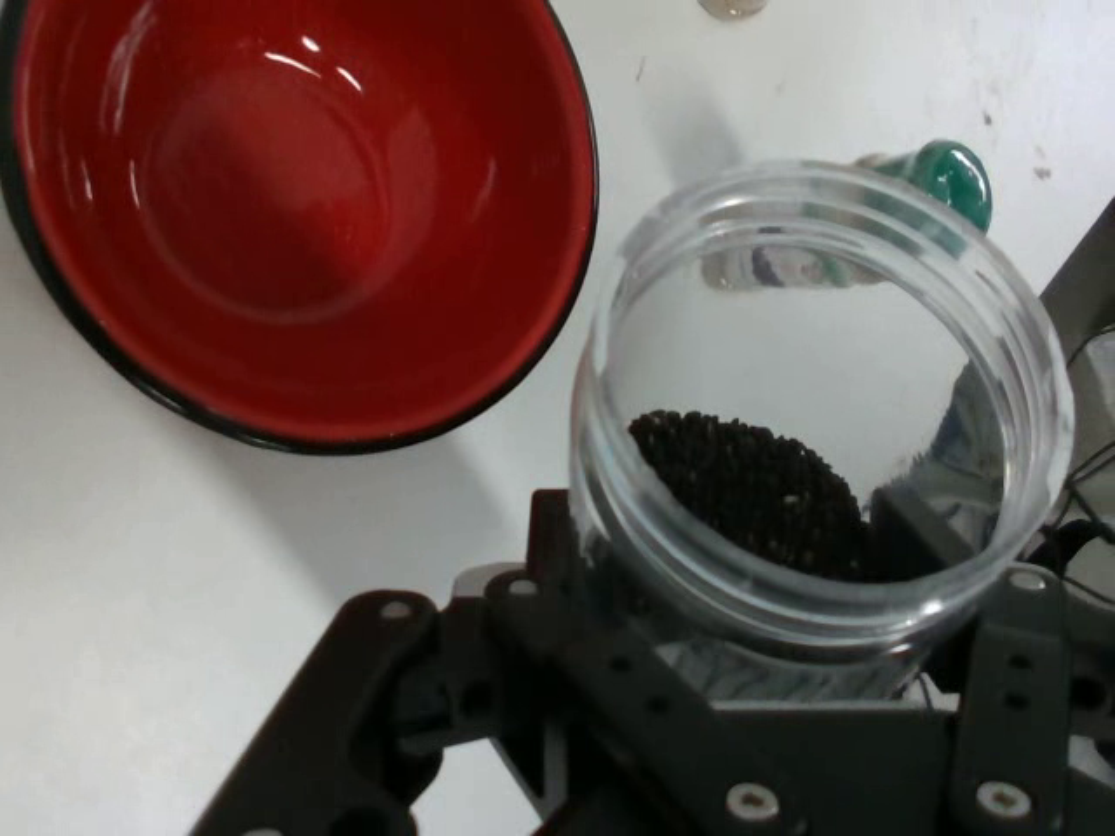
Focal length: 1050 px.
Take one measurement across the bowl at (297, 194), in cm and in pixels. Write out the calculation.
Actual size ≈ 15.0 cm
Opposite edges: (14, 227), (594, 227)
Size in pixels = 594 - 14 = 580 px
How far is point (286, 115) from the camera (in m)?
0.315
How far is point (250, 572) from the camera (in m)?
0.318
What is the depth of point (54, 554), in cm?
29.0
